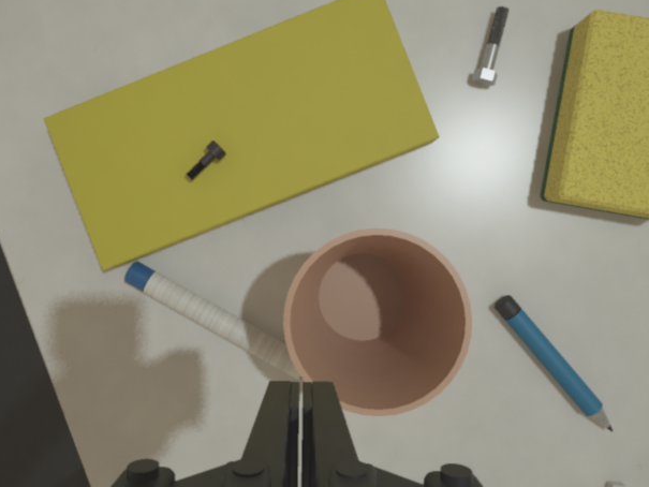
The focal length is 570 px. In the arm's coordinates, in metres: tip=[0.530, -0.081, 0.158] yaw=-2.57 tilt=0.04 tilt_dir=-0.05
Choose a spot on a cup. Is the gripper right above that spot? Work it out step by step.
Cup: at (379, 321)
Spot straight below the gripper: (312, 312)
Offset right in the image ≈ 0.041 m
Offset up in the image ≈ -0.008 m
Image right, in the arm's axes = (cos(yaw), sin(yaw)) = (cos(-2.57), sin(-2.57)) = (-0.841, -0.541)
Image up, in the arm's axes = (-sin(yaw), cos(yaw)) = (0.541, -0.841)
Move = offset right × image right + offset up × image up = 0.041 × (-0.841, -0.541) + (-0.008) × (0.541, -0.841) = (-0.039, -0.015) m
Goal = tip + move = (0.530, -0.081) + (-0.039, -0.015) = (0.491, -0.096) m
Distance to move = √((-0.039)² + (-0.015)²) = 0.042 m
Lined up (within 0.02 m)? 0.042 ≥ 0.02, so no
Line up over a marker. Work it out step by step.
Marker: at (210, 316)
Spot straight below the gripper: (312, 312)
Offset right in the image ≈ -0.061 m
Offset up in the image ≈ -0.006 m
Image right, in the arm's axes = (cos(yaw), sin(yaw)) = (cos(-2.57), sin(-2.57)) = (-0.841, -0.541)
Image up, in the arm's axes = (-sin(yaw), cos(yaw)) = (0.541, -0.841)
Move = offset right × image right + offset up × image up = -0.061 × (-0.841, -0.541) + (-0.006) × (0.541, -0.841) = (0.048, 0.038) m
Goal = tip + move = (0.530, -0.081) + (0.048, 0.038) = (0.578, -0.043) m
Distance to move = √(0.048² + 0.038²) = 0.061 m
Lined up before the move (within 0.02 m)? 0.061 ≥ 0.02, so no
